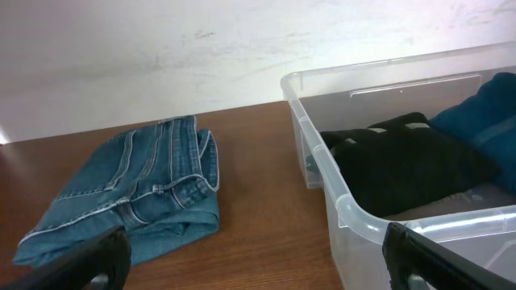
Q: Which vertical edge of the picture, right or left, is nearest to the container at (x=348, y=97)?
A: right
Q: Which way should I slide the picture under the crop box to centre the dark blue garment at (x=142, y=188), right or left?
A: right
